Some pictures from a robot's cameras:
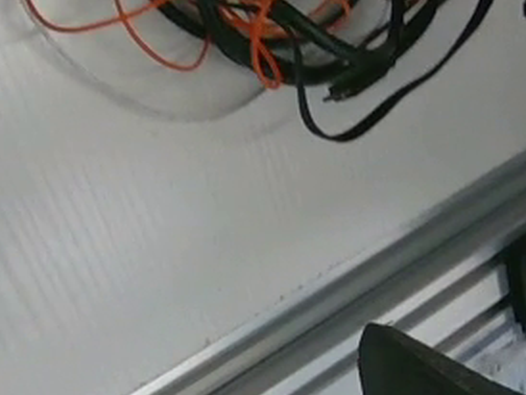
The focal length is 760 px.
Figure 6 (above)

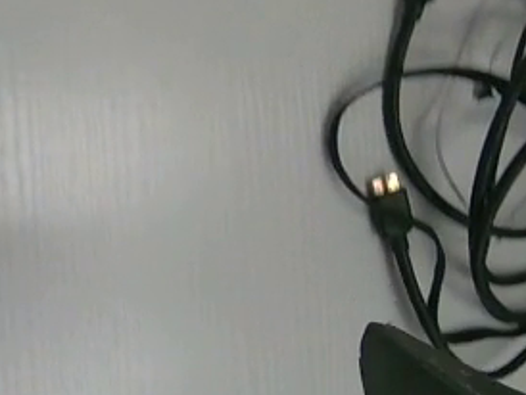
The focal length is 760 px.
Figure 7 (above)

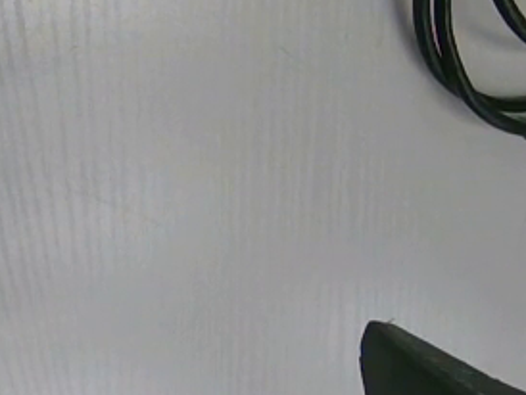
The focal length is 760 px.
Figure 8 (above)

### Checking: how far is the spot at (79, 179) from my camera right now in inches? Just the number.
8.7

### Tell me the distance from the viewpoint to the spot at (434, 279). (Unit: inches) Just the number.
13.0

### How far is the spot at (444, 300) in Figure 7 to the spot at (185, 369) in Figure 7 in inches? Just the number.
5.3

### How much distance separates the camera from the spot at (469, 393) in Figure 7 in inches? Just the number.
4.2

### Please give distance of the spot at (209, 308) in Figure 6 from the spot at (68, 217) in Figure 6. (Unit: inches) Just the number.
3.4

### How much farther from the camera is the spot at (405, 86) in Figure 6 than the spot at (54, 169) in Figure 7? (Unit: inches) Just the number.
5.2

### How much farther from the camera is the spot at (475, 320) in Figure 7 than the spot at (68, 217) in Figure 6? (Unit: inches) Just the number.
3.0

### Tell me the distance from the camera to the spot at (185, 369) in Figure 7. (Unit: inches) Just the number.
11.6

